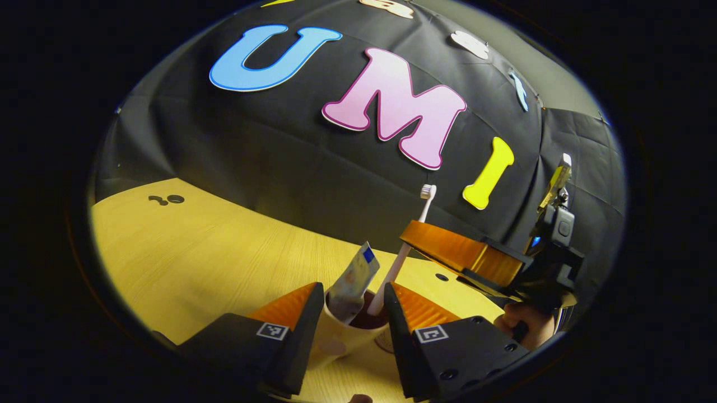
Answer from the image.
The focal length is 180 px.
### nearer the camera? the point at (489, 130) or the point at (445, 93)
point at (445, 93)

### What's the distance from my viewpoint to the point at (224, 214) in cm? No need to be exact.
37

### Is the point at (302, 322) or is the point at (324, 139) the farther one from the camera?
point at (324, 139)

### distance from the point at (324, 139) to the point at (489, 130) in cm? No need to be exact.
56

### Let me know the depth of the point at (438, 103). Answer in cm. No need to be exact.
39

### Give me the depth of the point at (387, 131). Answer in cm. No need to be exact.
40

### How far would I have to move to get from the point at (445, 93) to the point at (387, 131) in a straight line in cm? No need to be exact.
24

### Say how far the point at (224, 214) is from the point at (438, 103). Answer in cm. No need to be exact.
66

